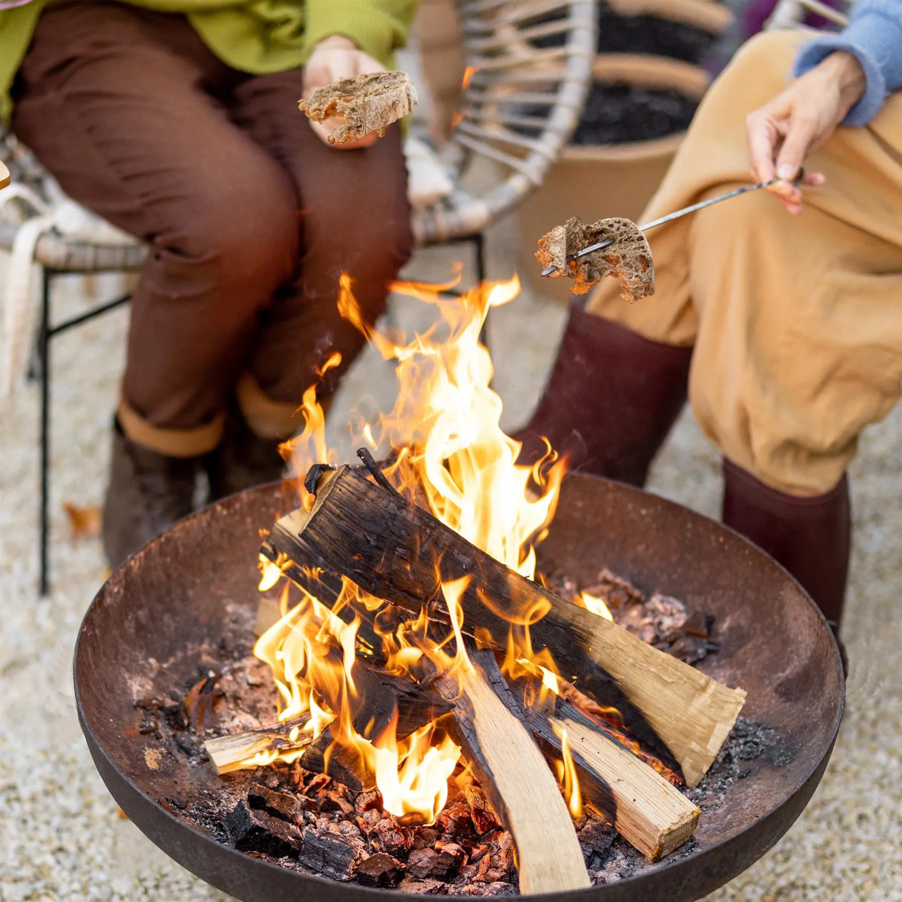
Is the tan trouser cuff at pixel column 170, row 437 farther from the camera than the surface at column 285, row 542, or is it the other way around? the tan trouser cuff at pixel column 170, row 437
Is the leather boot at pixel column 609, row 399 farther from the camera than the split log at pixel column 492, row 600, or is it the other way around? the leather boot
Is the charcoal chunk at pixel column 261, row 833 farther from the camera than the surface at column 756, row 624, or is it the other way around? the surface at column 756, row 624
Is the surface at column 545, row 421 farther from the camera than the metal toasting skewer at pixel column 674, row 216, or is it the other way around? the surface at column 545, row 421
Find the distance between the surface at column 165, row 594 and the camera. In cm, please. 148.6 cm
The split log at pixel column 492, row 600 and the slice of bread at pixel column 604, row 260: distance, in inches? 12.0 in
